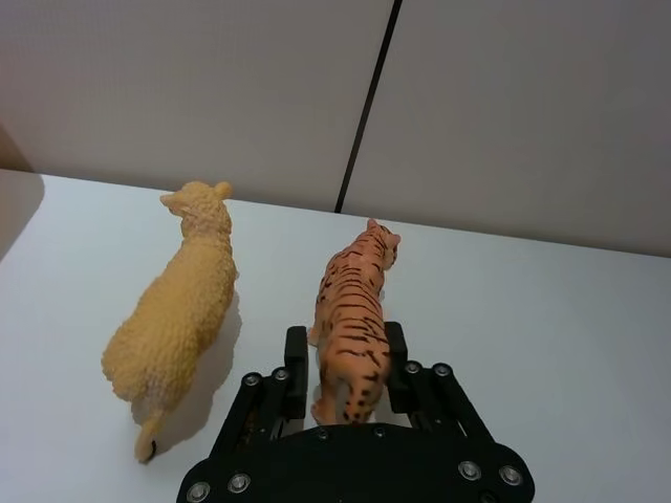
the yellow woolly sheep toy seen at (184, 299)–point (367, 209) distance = 7 inches
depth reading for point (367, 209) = 11 inches
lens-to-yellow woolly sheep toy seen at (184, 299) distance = 5 inches
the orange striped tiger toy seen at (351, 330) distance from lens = 6 inches
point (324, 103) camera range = 9 inches
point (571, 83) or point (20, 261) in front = point (20, 261)
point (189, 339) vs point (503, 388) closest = point (189, 339)
